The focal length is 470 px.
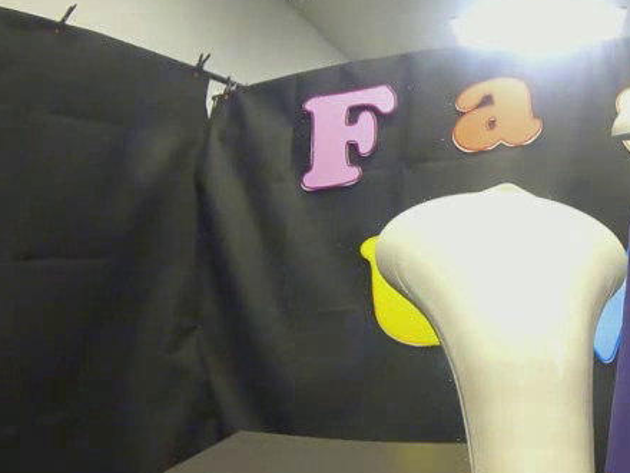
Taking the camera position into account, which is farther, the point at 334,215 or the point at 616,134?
the point at 334,215

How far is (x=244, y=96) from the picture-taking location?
134.9 cm

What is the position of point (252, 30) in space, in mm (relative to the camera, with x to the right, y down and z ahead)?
(-439, -1162, 2190)

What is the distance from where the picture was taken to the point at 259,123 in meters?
1.306

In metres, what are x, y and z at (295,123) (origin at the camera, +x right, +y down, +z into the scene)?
(-0.075, -0.350, 1.289)

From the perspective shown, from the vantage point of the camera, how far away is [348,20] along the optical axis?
2999mm

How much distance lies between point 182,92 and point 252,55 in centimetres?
102.9

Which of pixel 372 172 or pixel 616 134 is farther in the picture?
pixel 372 172

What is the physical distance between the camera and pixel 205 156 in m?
1.308

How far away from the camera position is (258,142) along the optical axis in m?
1.286

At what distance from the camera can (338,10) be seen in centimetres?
285.0

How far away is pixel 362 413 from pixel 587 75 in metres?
1.170

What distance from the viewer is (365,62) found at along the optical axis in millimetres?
1287

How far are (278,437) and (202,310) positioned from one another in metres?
0.598

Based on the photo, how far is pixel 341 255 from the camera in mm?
1180

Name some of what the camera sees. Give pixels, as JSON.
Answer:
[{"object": "garment steamer", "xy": [511, 392]}]

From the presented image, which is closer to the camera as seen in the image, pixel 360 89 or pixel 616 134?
pixel 616 134

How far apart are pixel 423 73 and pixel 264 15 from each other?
1493mm
